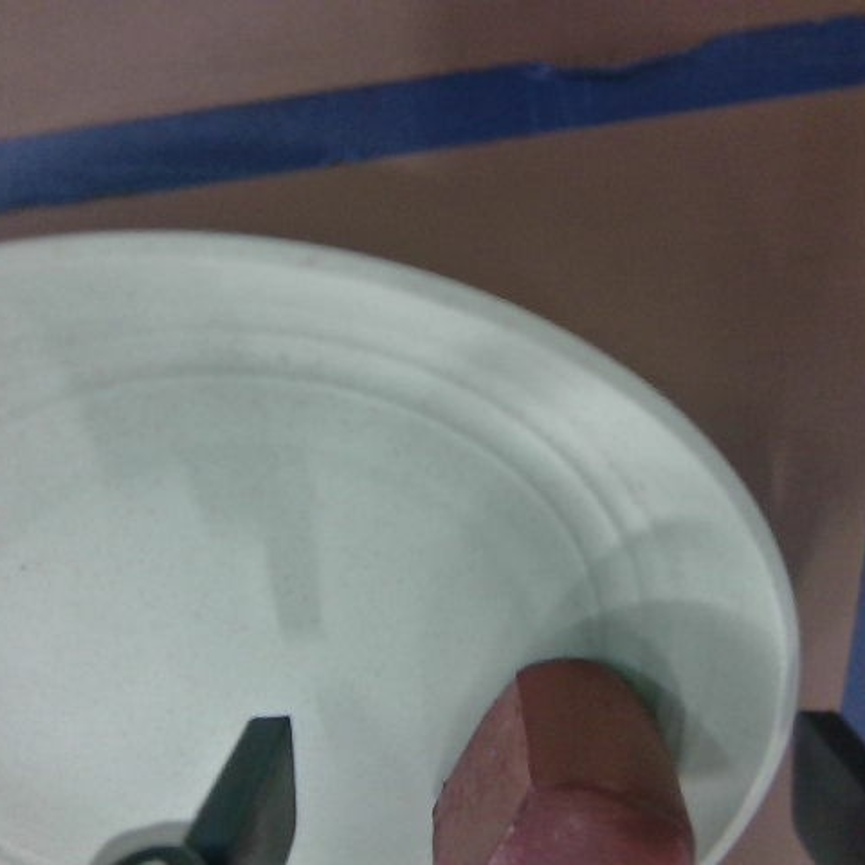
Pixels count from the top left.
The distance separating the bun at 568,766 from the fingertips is 1.8 cm.
